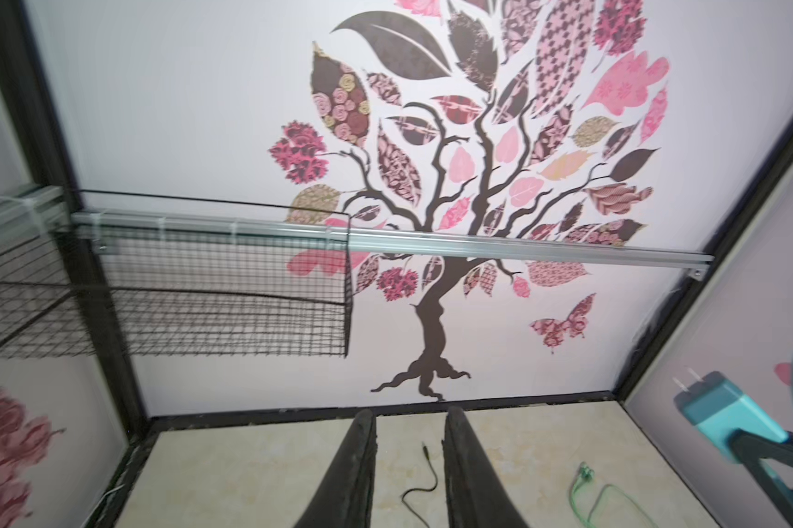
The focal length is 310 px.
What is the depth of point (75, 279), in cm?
43.8
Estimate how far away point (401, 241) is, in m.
0.523
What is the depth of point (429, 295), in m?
0.649
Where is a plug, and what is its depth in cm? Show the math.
Pixel: (715, 405)
Opposite edges: (705, 435), (744, 394)
Apparent size = √((744 − 705)² + (435 − 394)²) = 57 px
Physical size ≈ 4.0 cm
Depth = focal length × physical size ÷ apparent size = 310 × 4.0 ÷ 57 = 21.8 cm
